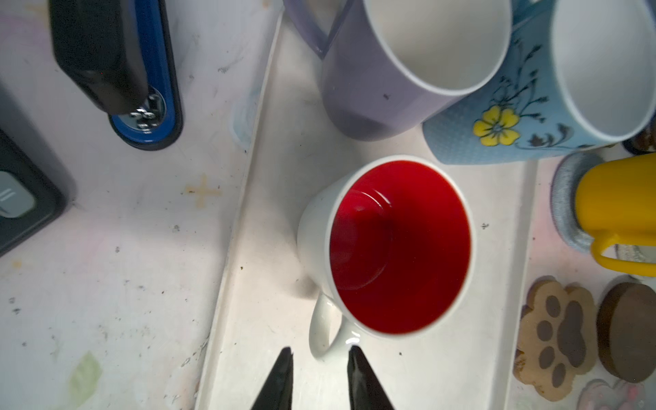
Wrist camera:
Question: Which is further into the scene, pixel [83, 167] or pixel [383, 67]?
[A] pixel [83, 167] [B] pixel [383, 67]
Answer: A

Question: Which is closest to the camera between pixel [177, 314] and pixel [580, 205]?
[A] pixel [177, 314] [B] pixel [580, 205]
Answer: A

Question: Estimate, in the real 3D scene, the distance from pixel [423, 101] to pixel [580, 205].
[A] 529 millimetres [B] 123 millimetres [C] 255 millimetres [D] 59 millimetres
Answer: C

